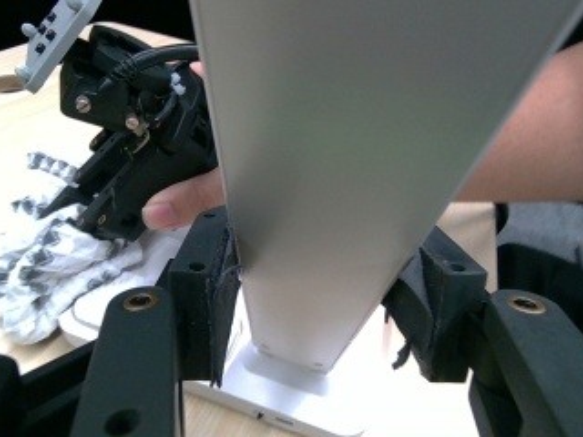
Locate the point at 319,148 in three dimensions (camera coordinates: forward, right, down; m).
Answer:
(0.061, 0.004, -0.011)

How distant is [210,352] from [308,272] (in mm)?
29

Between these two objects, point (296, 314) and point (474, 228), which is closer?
point (296, 314)

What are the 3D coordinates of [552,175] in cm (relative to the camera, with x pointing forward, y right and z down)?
(24.0, 15.6, -2.6)

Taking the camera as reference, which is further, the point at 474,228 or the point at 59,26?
the point at 474,228

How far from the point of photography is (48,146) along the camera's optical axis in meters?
0.347

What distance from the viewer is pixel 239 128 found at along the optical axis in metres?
0.062

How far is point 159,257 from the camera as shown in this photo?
0.810 feet

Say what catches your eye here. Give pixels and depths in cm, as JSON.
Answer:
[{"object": "cloth", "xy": [44, 264], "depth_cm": 20.0}]

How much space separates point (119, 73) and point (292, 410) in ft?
0.560

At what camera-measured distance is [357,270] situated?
8.7cm

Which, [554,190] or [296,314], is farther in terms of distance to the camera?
[554,190]

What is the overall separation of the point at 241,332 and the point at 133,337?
0.158 meters

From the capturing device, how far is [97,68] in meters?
0.165

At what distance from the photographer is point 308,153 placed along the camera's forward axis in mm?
63

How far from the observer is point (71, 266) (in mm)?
205

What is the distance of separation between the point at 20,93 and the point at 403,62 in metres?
0.486

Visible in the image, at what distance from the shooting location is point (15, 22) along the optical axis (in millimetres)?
1330
